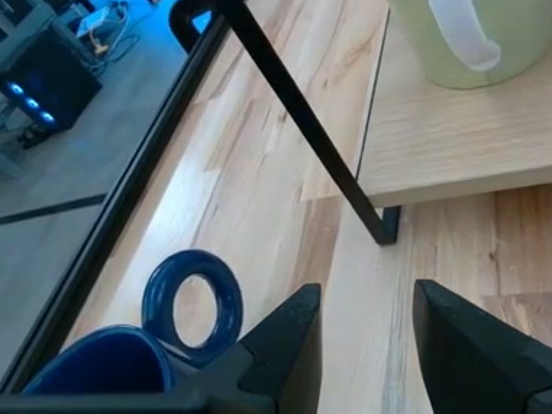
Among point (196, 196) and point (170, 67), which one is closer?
point (196, 196)

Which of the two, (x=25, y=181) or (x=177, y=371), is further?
(x=25, y=181)

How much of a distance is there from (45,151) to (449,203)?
11.505 feet

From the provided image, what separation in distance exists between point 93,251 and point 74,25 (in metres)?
4.561

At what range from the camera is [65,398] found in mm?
38

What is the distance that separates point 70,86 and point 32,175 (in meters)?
0.675

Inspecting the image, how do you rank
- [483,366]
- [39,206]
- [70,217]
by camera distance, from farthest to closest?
[39,206] > [70,217] > [483,366]

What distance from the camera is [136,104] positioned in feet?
10.047

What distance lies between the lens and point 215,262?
26.4cm

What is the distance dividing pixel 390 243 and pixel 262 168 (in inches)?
5.95

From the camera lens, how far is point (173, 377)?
0.186 metres

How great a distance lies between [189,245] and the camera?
0.379m

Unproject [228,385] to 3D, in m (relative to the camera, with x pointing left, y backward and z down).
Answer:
(0.006, -0.061, 0.023)

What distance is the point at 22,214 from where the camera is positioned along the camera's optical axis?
286.9 cm

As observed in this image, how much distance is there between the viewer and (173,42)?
11.353 feet

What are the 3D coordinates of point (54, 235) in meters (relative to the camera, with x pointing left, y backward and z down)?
(1.120, -2.496, 0.147)

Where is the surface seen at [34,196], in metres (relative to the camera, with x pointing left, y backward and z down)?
(1.439, -2.953, -0.061)

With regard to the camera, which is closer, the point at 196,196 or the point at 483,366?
the point at 483,366

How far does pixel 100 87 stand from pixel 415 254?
12.096 ft

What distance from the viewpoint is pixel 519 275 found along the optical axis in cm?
22.2

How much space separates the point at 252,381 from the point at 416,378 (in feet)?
0.595

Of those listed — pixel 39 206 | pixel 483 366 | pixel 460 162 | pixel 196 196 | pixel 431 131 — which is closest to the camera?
pixel 483 366

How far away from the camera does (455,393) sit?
0.077 metres
